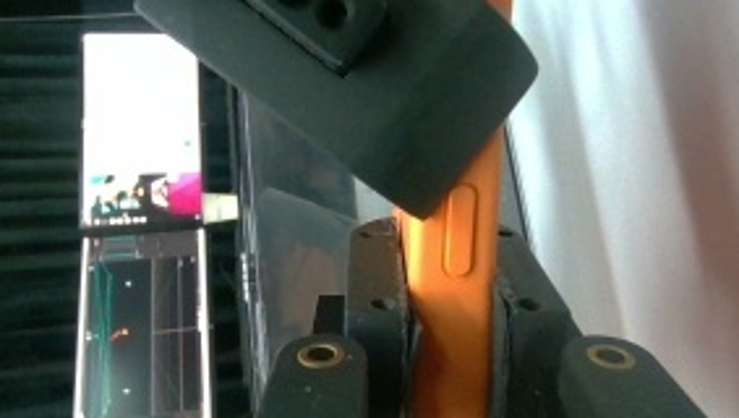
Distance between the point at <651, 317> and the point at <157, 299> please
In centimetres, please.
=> 163.5 centimetres
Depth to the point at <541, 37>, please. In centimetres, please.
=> 19.7 centimetres
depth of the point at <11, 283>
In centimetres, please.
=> 180.5 centimetres
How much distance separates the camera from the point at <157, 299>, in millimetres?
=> 1620 millimetres
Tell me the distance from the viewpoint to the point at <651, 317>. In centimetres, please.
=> 15.1 centimetres
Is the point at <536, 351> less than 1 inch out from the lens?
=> No
